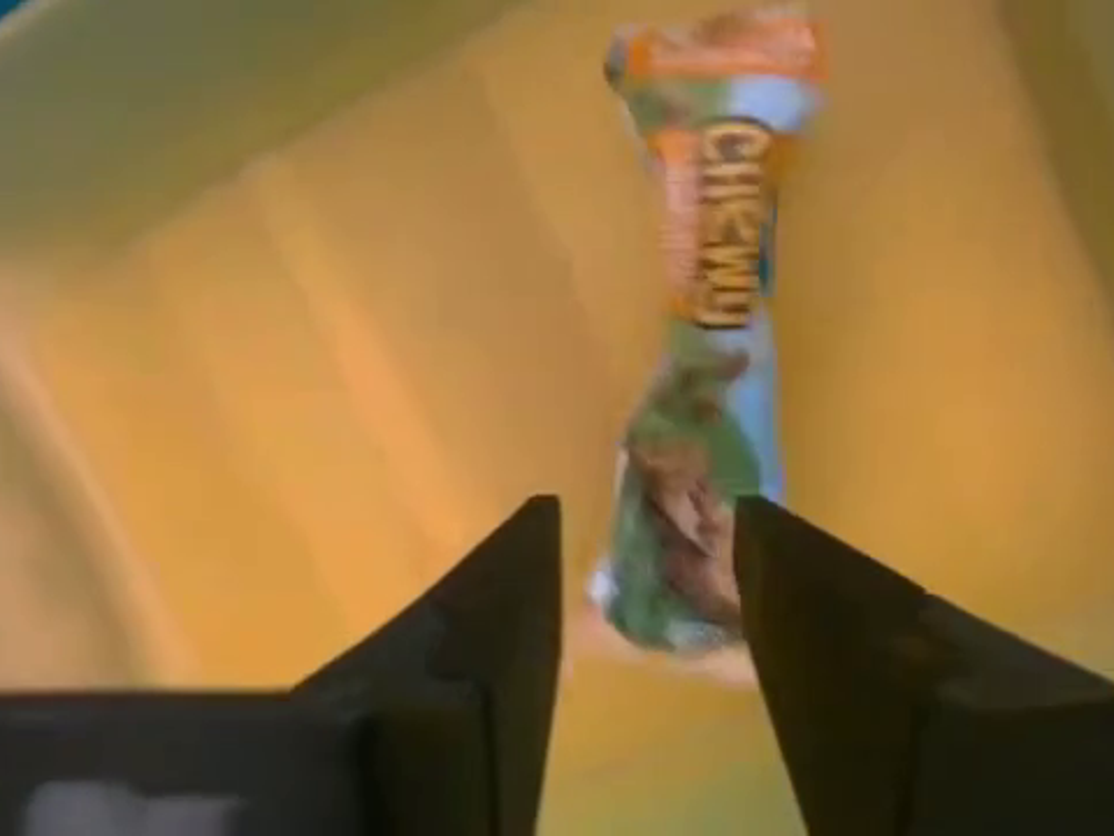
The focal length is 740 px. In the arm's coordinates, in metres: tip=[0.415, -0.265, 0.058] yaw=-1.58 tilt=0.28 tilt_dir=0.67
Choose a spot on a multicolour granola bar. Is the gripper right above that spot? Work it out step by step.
Multicolour granola bar: at (702, 303)
Where the gripper would land: (662, 484)
Error right in the picture ~ 0.007 m
Error up in the picture ~ 0.035 m
Picture right, in the arm's axes = (cos(yaw), sin(yaw)) = (cos(-1.58), sin(-1.58)) = (-0.009, -1.000)
Picture up, in the arm's axes = (-sin(yaw), cos(yaw)) = (1.000, -0.009)
Move = error right * picture right + error up * picture up = 0.007 * (-0.009, -1.000) + 0.035 * (1.000, -0.009) = (0.035, -0.007) m
Goal = tip + move = (0.415, -0.265) + (0.035, -0.007) = (0.450, -0.272) m
Distance to move = sqrt(0.035**2 + (-0.007)**2) = 0.036 m
Lined up (within 0.02 m)? 0.036 >= 0.02, so no
